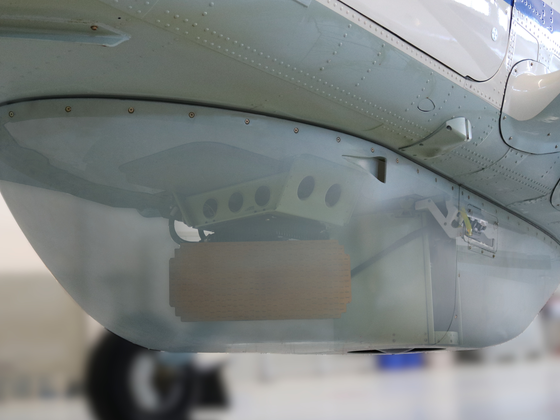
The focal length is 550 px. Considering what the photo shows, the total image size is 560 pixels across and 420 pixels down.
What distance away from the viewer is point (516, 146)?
2.04 metres

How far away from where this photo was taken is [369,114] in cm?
170

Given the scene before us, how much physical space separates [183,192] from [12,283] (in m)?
4.15

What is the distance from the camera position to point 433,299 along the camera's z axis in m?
2.14

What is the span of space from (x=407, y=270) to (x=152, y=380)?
4.90 meters

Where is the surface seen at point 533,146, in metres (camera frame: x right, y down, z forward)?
(0.95, -0.24, 2.08)

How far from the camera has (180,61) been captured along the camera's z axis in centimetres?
136

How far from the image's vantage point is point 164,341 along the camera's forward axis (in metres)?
1.84

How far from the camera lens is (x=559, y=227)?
9.22ft

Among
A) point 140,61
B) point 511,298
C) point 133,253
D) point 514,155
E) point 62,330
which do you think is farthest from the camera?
point 62,330

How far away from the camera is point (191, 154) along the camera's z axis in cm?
161

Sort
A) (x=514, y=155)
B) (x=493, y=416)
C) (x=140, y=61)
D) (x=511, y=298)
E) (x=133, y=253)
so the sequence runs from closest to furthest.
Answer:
(x=140, y=61) < (x=133, y=253) < (x=514, y=155) < (x=511, y=298) < (x=493, y=416)

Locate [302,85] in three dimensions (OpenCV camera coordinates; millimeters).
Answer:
(61, -339, 1517)

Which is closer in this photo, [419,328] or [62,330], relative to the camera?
[419,328]

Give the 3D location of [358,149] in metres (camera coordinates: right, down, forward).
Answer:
(0.26, -0.20, 1.81)

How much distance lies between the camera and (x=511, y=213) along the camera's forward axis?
256 cm

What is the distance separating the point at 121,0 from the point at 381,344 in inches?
57.8

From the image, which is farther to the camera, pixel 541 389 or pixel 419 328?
pixel 541 389

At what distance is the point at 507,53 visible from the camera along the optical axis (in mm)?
1947

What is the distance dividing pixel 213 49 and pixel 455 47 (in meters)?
0.81

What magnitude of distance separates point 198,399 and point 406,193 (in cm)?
502

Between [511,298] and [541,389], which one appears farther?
[541,389]

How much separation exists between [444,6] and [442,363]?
21.5 ft
